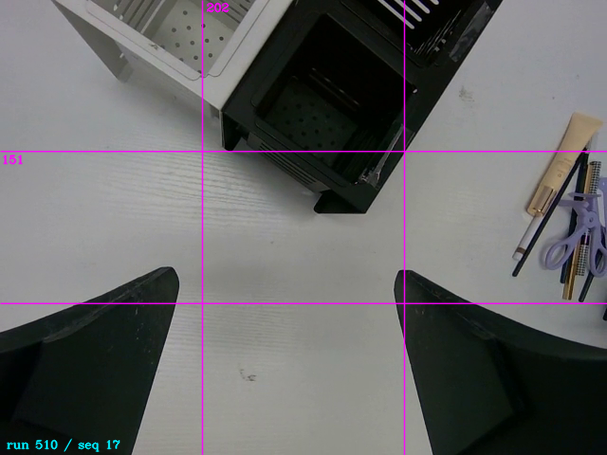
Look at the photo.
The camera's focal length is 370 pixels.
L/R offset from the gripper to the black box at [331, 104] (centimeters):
3.2 right
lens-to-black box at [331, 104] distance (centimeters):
33.0
